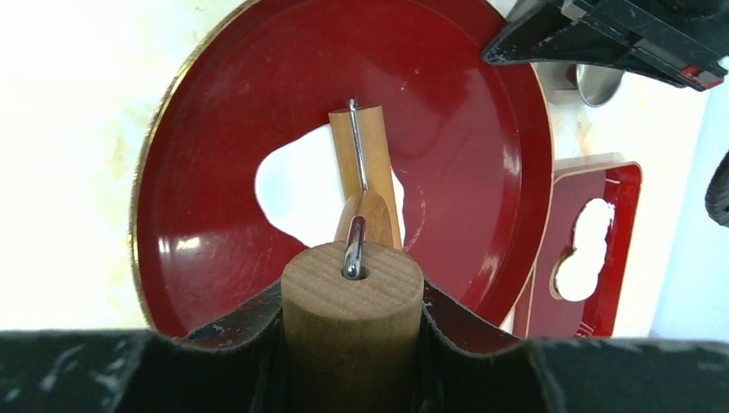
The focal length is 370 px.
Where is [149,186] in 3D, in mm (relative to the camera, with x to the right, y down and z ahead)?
(-103, -11, 176)

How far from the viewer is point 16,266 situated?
169mm

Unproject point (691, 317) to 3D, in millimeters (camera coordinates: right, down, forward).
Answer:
(459, 153, 516)

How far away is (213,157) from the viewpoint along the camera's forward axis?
0.644ft

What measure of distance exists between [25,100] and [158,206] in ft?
0.222

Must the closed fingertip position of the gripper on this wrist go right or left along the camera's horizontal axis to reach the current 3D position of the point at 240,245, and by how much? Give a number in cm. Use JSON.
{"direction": "left", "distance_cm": 6.8}

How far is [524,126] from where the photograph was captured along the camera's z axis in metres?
0.290

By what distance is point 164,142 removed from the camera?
0.177m

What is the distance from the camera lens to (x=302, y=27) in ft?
0.665

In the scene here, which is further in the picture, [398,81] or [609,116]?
[609,116]

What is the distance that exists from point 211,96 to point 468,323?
0.169 metres

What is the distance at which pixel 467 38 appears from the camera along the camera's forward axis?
0.254m

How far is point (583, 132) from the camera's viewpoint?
14.10 inches

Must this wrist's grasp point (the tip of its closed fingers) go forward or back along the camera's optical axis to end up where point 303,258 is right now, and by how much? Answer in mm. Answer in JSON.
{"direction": "back", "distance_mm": 52}

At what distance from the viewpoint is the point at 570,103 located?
1.107 ft

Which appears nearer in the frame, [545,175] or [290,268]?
[290,268]

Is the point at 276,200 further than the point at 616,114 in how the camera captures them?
No

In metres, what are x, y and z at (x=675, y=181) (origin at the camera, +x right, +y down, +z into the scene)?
(0.406, -0.037, 0.481)

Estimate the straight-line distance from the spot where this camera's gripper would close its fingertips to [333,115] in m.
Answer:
0.099

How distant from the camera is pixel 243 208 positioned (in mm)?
210

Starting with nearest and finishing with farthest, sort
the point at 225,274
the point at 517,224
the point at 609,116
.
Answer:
the point at 225,274 → the point at 517,224 → the point at 609,116

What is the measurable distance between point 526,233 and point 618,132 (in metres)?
0.180

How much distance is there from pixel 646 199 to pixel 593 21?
36.0 centimetres

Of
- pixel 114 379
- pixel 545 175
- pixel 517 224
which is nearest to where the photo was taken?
pixel 114 379

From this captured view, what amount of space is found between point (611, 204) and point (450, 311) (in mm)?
411

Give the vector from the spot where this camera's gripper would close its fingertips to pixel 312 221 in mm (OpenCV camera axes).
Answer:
(-28, -13, 78)

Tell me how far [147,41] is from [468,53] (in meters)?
0.198
